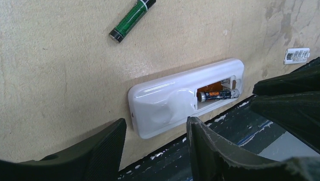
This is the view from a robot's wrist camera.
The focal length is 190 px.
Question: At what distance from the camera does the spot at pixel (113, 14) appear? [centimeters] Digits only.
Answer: 13.3

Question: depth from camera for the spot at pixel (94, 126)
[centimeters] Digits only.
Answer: 15.0

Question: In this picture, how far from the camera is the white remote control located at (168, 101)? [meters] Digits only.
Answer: 0.154

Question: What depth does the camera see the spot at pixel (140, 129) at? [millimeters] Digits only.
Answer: 152

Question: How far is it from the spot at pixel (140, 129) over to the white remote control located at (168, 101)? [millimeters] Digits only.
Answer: 32

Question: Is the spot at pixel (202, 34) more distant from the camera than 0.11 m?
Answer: yes

